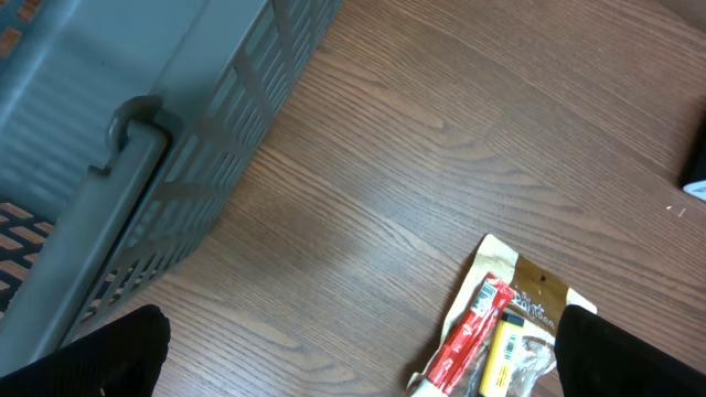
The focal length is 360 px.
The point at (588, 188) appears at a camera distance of 0.41 m.
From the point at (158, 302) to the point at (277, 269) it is 0.13 m.
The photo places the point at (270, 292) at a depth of 0.38 m.
